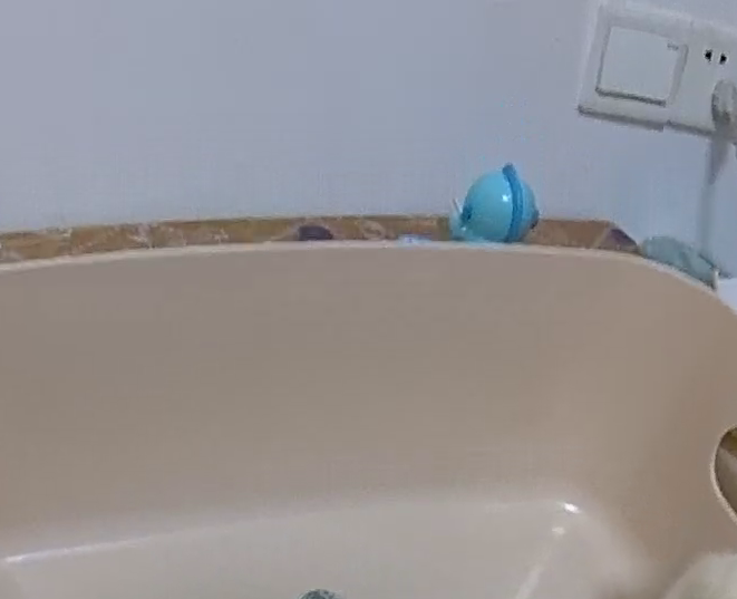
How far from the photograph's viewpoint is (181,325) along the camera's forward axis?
0.856ft

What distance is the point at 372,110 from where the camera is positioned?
0.546 meters

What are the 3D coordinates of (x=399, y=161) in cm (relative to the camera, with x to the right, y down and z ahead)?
(2.3, -9.6, 57.2)

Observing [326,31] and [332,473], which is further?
[326,31]

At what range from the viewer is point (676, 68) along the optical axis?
601mm

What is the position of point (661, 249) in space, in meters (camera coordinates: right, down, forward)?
(0.246, -0.048, 0.671)

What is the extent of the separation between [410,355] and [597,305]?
7.5 cm

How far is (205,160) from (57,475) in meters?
0.295

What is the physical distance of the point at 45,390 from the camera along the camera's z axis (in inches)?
9.98

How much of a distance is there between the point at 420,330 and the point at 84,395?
117 millimetres

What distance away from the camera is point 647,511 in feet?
1.043

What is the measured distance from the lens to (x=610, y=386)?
32.0 centimetres

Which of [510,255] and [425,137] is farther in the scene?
[425,137]

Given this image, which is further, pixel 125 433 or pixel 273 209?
pixel 273 209

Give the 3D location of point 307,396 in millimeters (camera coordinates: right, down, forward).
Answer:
(-21, 34, 290)

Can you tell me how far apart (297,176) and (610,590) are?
0.342m

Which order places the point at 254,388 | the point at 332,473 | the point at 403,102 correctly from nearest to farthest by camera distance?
1. the point at 254,388
2. the point at 332,473
3. the point at 403,102

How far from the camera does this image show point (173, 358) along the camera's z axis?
0.871ft

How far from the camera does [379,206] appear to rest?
0.585 m

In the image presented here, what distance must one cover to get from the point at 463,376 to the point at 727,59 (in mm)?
461

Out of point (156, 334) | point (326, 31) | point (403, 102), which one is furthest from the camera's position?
point (403, 102)

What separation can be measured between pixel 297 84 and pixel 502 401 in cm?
28.2

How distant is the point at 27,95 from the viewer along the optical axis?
461mm
